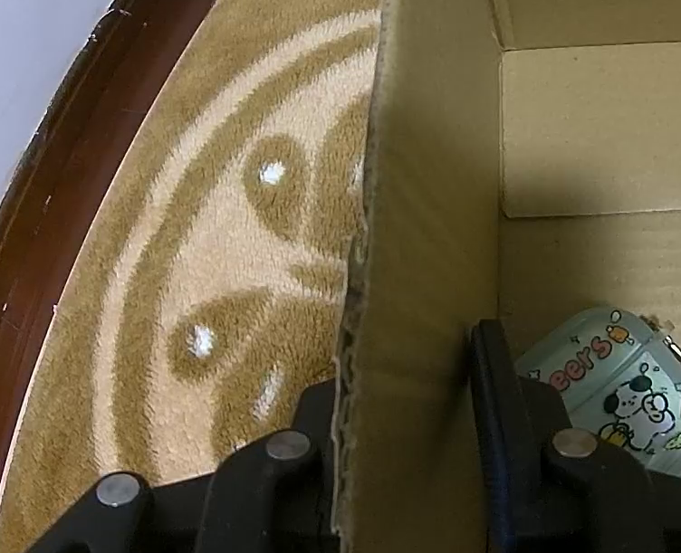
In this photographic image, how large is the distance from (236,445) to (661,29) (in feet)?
0.73

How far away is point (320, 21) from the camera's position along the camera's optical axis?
25.7cm

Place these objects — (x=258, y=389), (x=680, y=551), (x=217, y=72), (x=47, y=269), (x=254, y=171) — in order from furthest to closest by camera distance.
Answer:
(x=47, y=269)
(x=217, y=72)
(x=254, y=171)
(x=258, y=389)
(x=680, y=551)

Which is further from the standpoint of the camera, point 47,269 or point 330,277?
point 47,269

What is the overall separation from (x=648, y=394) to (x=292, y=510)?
0.327 ft

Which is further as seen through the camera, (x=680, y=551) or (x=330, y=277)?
(x=330, y=277)

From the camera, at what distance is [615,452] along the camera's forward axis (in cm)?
7.3

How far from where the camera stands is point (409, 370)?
90mm

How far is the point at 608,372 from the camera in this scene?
0.13m

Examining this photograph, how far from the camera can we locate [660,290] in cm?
15.3

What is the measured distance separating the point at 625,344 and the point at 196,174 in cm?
19.9

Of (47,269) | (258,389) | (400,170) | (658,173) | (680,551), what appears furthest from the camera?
(47,269)

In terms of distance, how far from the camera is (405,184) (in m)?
0.09

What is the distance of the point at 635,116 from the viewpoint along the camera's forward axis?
16.9cm

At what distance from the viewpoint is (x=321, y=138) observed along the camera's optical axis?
232 millimetres

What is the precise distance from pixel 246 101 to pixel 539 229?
0.15 m

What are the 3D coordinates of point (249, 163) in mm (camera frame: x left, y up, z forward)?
(41, 49, 244)

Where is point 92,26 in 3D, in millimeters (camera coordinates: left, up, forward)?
(500, 457, 934)

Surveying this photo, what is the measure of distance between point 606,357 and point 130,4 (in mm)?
1112

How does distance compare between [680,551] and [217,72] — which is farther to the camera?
[217,72]

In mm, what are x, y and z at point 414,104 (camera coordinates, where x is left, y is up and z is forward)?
(-13, 30, 95)

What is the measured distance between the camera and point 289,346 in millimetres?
209

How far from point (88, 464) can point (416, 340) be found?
206 millimetres
